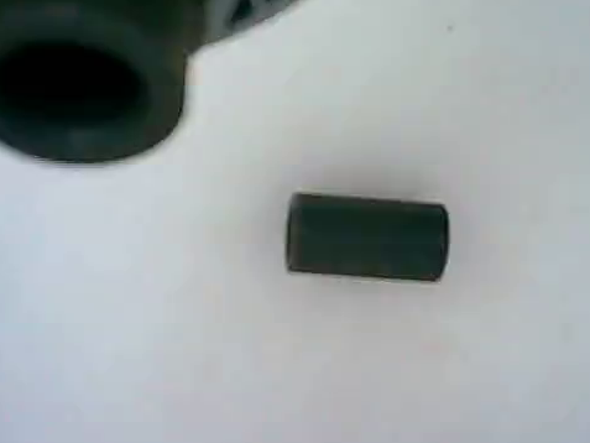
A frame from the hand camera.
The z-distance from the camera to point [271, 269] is 11.3 inches.
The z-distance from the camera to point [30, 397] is 10.7 inches.
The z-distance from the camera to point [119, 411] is 10.6 inches.
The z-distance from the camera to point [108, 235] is 11.5 inches.
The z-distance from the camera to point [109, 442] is 10.4 inches.
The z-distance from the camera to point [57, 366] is 10.8 inches.
